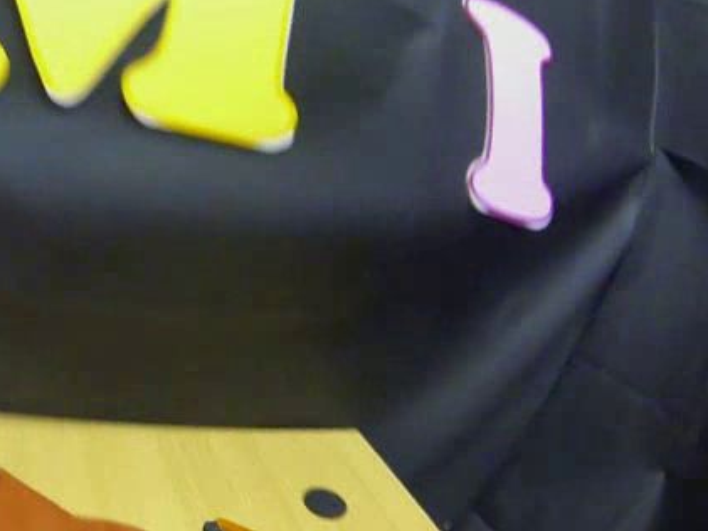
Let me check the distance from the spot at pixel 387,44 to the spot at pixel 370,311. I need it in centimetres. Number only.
29.1

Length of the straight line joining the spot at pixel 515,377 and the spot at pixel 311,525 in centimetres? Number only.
41.5

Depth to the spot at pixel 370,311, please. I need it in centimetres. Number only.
55.7

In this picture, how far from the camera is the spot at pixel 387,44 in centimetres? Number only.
45.6

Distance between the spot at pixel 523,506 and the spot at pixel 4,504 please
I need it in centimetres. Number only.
61.6

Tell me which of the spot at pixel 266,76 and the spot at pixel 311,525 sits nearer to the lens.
spot at pixel 266,76

